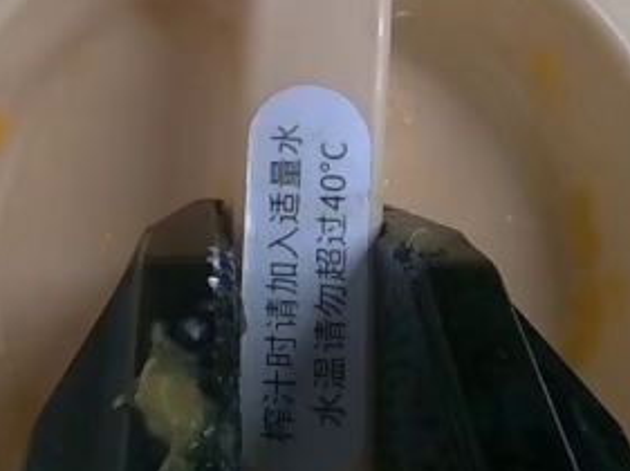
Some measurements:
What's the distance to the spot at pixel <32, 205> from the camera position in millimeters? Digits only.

107

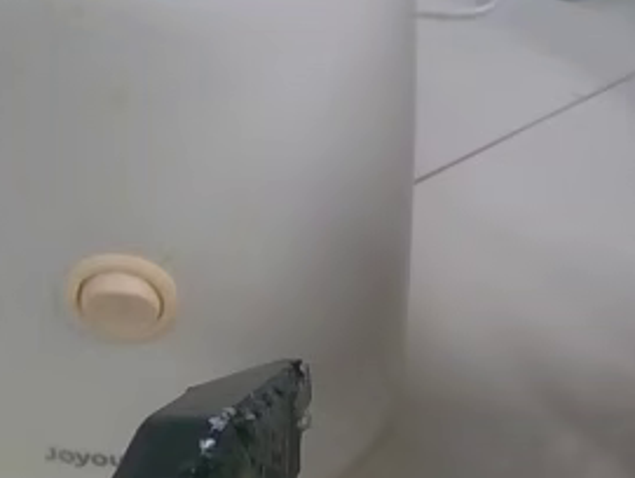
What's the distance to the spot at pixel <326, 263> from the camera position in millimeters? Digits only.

199

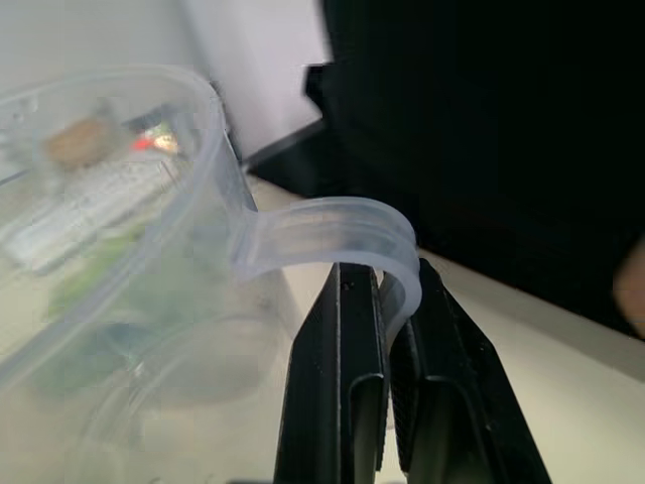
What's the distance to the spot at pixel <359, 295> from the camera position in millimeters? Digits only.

69

